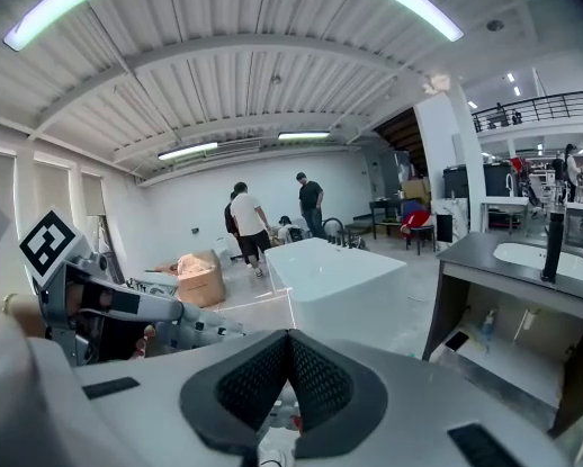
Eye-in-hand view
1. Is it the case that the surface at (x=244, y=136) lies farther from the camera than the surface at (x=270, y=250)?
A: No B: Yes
B
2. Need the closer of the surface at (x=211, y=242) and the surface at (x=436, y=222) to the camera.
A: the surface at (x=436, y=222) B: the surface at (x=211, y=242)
A
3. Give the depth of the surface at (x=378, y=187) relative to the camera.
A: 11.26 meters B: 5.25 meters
B
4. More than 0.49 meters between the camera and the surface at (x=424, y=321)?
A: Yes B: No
A
